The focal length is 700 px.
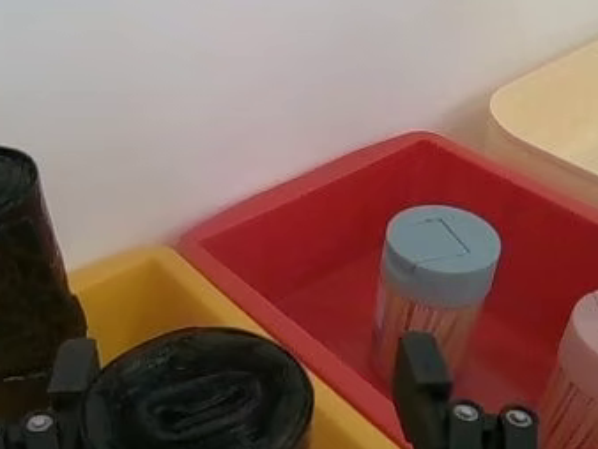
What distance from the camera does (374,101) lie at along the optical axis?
1.341 ft

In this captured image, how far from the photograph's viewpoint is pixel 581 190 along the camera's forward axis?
387 millimetres

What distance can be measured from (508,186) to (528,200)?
0.014 meters

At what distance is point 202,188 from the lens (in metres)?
0.341

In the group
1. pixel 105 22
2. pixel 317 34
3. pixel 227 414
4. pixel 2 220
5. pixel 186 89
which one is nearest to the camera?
pixel 227 414

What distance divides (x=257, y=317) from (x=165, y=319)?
0.187 ft

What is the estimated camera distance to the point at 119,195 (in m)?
0.309

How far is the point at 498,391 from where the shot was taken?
361 mm

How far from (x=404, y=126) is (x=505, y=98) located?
75mm

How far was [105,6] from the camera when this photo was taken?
10.47 inches

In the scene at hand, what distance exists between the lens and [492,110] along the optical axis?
0.442 m

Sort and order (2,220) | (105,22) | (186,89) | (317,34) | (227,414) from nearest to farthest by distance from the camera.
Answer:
(227,414), (2,220), (105,22), (186,89), (317,34)

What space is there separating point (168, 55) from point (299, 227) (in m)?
0.128

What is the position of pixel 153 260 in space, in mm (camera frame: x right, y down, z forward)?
(-69, 17, 325)

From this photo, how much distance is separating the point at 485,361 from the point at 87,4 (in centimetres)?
26.6

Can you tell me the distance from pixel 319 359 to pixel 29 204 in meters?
0.133

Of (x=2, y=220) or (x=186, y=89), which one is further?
(x=186, y=89)

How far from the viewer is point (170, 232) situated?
0.341 m

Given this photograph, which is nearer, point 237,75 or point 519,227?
point 237,75

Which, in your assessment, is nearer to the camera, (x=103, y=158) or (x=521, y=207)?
(x=103, y=158)

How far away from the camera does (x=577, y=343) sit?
10.93 inches

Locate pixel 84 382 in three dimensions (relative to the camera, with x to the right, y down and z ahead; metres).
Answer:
(-0.049, 0.036, 0.152)

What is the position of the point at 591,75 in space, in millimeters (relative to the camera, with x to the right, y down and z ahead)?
(210, -107, 535)
